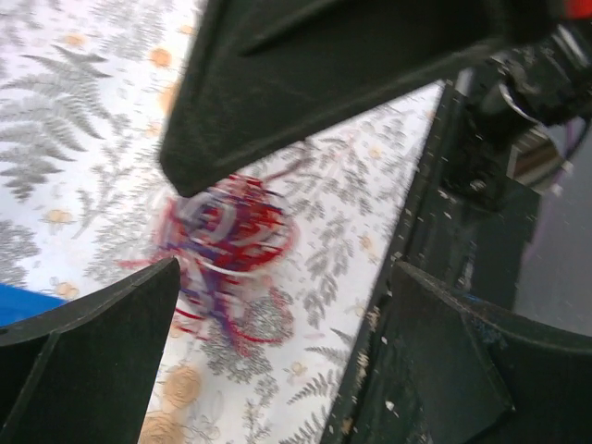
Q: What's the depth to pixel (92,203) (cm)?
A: 30.2 cm
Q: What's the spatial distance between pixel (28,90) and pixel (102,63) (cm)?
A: 6.8 cm
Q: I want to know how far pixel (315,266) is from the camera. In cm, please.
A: 32.4 cm
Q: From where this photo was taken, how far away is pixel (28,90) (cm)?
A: 32.0 cm
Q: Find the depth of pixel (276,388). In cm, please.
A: 28.7 cm
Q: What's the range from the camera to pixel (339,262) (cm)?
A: 33.0 cm
